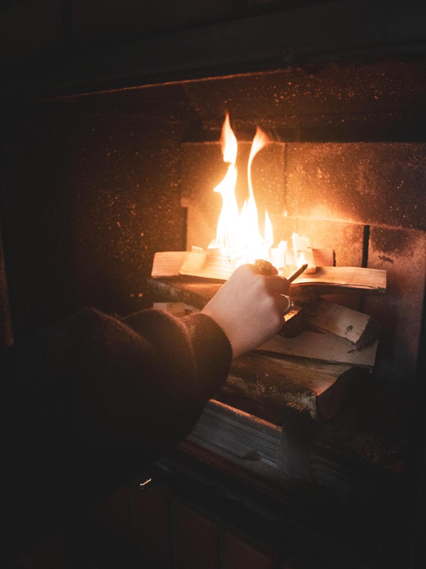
- depth check: the fire vs the spot at pixel <304, 42>, which is farther
= fire
- depth check: the firewood at pixel <311, 280> vs the spot at pixel <73, 485>, which is farther
= firewood at pixel <311, 280>
- Compute the depth of the spot at pixel <397, 295> in camera coordinates. [cm]
= 81.8
- Distance, the firewood at pixel <311, 280> to the fire at pixel <243, 222>? [cm]
= 18.2
- Estimate the distance from the camera to the spot at pixel <385, 188>. [cm]
= 81.1
- If I drew a straight line from the spot at pixel <304, 42> to the spot at pixel <385, 188>, how long would it be? [cm]
= 32.0
- I need the actual distance from the spot at pixel <73, 485> to the spot at pixel <397, 295>, not the on-screen one. [cm]
= 49.4
